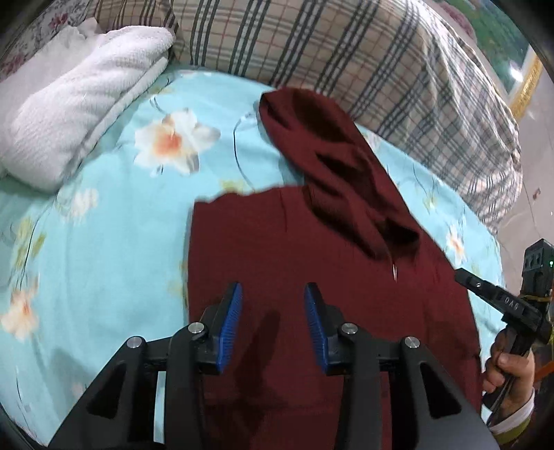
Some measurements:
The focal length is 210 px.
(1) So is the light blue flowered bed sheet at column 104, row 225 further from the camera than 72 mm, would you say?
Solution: Yes
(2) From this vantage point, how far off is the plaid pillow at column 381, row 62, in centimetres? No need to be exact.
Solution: About 24 cm
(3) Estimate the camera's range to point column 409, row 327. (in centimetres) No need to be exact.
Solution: About 20 cm
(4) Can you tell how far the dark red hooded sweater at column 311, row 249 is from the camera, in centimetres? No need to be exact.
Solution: About 21 cm
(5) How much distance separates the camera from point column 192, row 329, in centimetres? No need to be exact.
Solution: About 7 cm
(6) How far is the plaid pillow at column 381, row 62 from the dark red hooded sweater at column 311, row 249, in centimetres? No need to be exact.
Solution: About 34 cm
